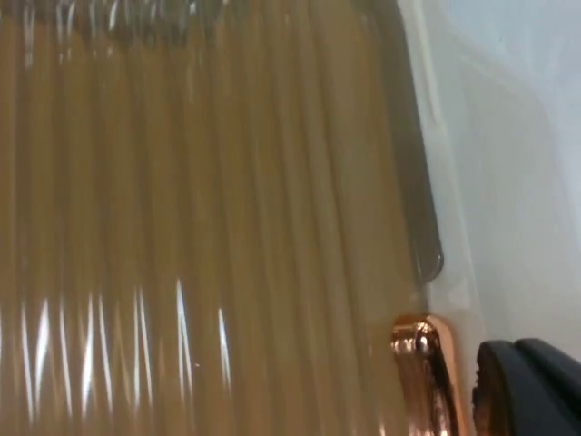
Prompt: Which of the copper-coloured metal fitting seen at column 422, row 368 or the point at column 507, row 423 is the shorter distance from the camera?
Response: the point at column 507, row 423

